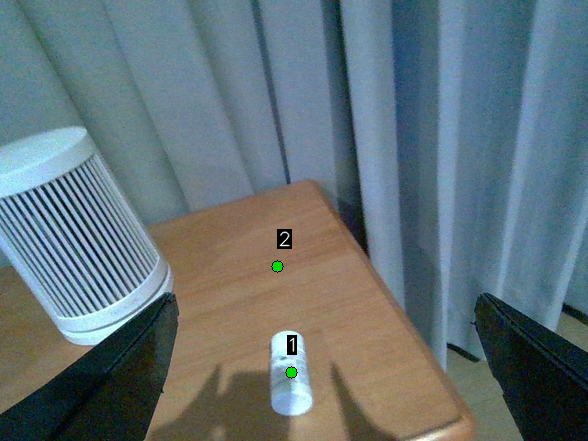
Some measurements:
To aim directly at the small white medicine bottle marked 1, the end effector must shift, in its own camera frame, down.
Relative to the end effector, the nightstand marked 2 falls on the left.
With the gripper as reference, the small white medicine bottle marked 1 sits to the left.
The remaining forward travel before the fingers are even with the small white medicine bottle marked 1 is ten centimetres.
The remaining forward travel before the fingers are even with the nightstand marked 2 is twenty-five centimetres.
